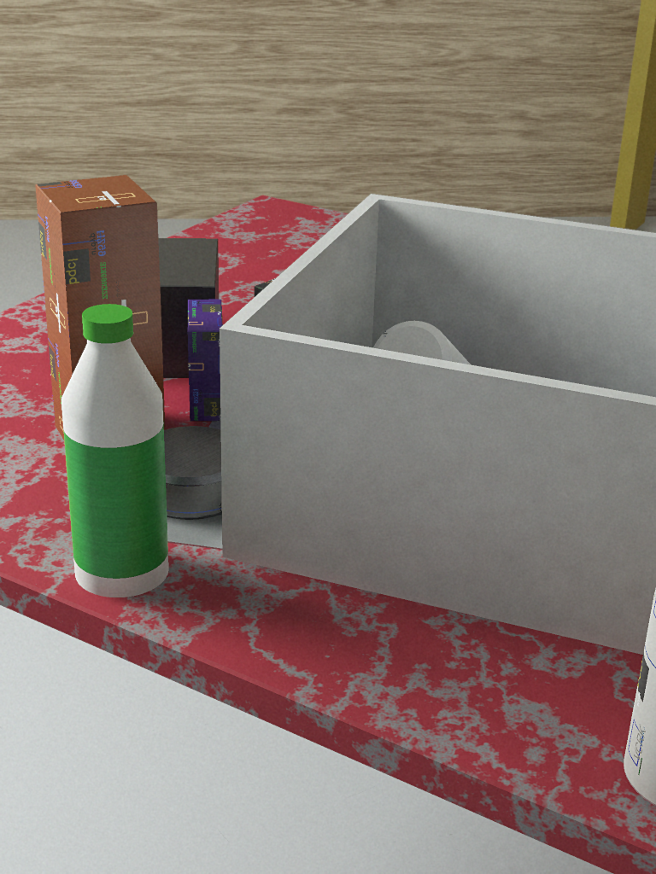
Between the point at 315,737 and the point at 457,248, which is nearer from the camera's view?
the point at 315,737

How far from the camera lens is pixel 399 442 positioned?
0.784 meters

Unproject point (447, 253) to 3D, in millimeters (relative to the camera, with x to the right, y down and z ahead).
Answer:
(96, -148, 1031)

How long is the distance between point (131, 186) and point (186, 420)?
20.5cm

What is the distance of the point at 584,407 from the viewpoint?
731mm

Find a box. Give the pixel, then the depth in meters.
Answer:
[204,358], 1.017 meters

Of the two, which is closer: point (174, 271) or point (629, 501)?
point (629, 501)

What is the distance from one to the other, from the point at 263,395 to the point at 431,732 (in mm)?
232

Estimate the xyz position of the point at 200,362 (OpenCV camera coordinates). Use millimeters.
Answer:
(-102, -60, 1018)

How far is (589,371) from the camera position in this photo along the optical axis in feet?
3.390

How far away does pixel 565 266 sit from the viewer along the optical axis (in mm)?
1001

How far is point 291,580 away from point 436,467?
137 mm

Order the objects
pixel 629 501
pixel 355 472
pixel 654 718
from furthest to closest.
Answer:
pixel 355 472 → pixel 629 501 → pixel 654 718

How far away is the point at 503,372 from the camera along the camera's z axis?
748 millimetres

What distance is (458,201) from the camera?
12.101ft

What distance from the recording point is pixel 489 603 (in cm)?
81.4

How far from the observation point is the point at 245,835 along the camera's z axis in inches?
62.29

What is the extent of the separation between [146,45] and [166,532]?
2.812m
